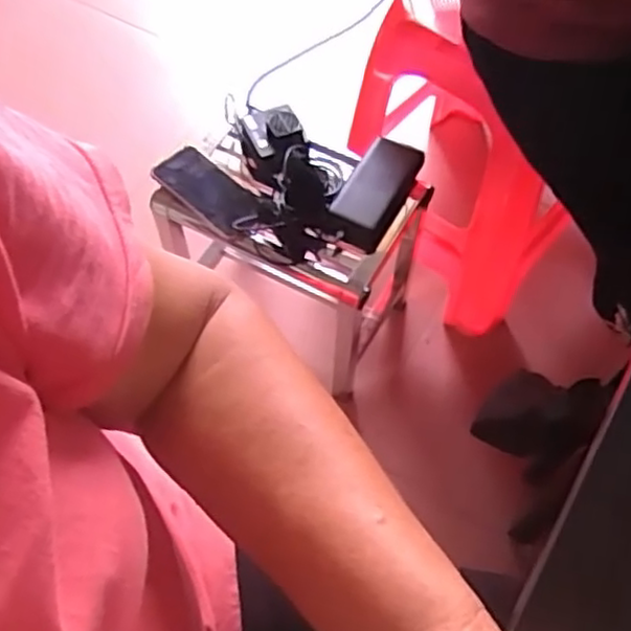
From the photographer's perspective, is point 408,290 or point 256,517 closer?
point 256,517

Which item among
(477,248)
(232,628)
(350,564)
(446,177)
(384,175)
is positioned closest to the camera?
(350,564)

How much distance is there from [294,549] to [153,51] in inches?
59.18

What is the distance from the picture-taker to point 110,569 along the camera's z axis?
0.262m

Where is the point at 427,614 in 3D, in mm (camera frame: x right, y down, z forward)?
(39, 105, 251)

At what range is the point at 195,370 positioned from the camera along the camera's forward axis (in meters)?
0.342

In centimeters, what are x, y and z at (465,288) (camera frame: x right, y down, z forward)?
(23.4, -4.2, 113.9)

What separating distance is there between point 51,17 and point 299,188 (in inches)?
42.63

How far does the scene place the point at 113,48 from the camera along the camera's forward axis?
5.380 ft

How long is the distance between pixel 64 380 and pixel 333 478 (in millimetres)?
115

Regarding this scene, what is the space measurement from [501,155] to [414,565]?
74.6 centimetres

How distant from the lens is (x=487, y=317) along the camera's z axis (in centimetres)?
116.5

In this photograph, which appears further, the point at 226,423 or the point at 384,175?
the point at 384,175

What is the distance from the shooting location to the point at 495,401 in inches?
38.39

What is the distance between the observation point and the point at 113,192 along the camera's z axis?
32.8cm

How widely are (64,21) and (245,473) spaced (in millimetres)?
1588

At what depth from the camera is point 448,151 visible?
1431mm

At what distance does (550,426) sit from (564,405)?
2.8 cm

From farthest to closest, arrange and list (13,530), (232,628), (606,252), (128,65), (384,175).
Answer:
1. (128,65)
2. (384,175)
3. (606,252)
4. (232,628)
5. (13,530)

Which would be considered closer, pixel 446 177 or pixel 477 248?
pixel 477 248

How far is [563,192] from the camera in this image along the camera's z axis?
83.7 centimetres

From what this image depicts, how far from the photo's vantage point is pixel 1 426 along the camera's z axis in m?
0.228

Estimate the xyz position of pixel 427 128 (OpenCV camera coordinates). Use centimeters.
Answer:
(21.2, -35.4, 138.1)
